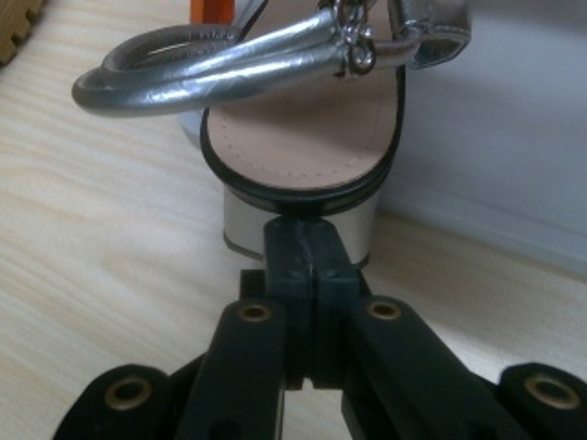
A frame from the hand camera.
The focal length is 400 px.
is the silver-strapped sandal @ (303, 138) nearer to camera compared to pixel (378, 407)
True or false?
False
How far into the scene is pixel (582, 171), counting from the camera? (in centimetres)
16.6 cm
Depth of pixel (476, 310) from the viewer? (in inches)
6.1 in
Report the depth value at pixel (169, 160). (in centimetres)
18.5 cm
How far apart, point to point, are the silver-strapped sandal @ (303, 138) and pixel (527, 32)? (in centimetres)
16.2 cm
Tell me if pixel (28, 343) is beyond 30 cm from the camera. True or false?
False
